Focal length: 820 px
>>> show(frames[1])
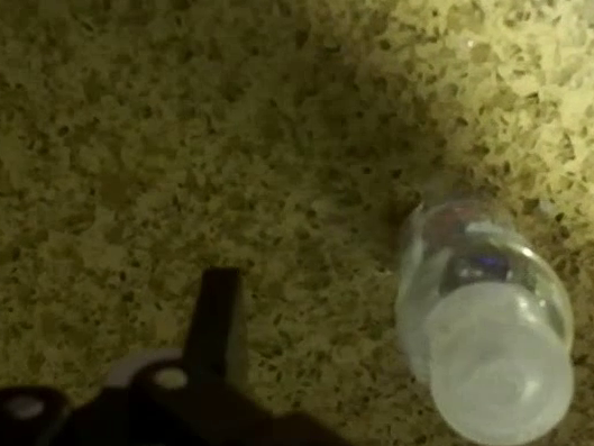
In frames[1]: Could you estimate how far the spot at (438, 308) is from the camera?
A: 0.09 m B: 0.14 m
B
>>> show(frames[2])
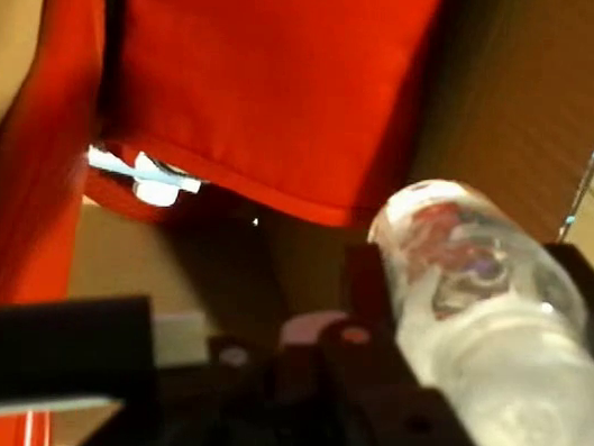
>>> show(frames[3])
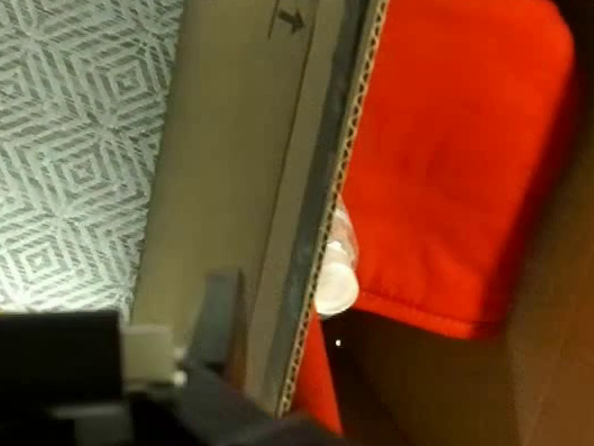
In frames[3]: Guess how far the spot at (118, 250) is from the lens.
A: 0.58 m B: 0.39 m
A
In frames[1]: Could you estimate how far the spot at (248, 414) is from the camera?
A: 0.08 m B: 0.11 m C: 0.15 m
B
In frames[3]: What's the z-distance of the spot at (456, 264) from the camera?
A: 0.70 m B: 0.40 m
B
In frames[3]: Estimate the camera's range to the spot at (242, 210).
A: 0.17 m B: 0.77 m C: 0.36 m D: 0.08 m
C
